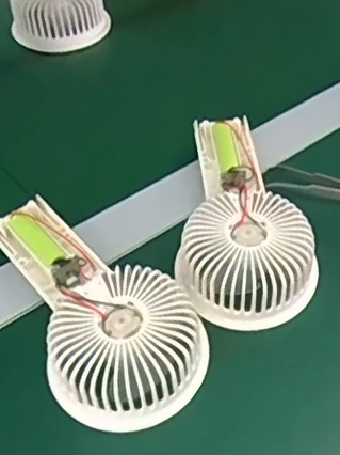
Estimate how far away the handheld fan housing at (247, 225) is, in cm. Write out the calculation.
Endpoints: (243, 116), (243, 331)
Physical size ~ 14.0 cm
Apparent size = 331 - 116 = 215 px
Focal length ~ 620 px
Distance = focal length * physical size / apparent size = 620 * 14.0 / 215 = 40.4 cm
